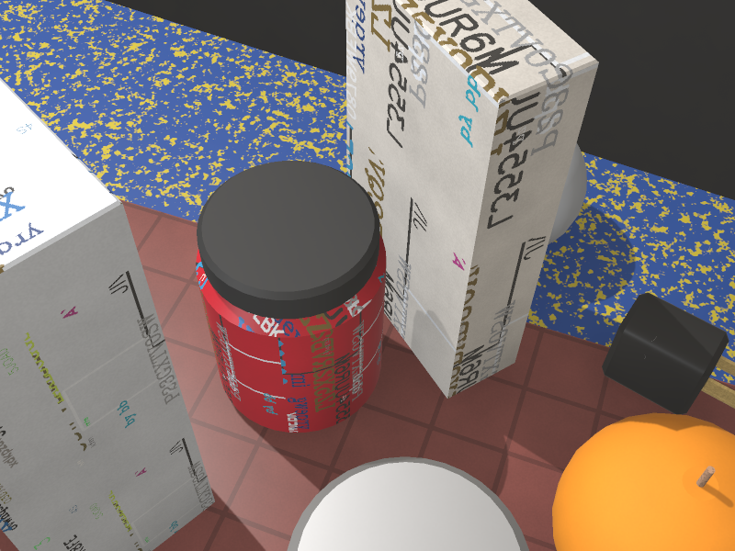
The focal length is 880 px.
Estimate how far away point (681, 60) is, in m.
0.697
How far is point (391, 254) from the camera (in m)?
0.363
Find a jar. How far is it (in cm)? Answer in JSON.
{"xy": [293, 293], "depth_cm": 29.0}
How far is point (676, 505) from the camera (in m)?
0.274
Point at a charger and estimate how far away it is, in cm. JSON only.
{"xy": [668, 355], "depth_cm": 34.8}
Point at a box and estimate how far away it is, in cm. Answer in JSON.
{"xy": [462, 165], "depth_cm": 27.7}
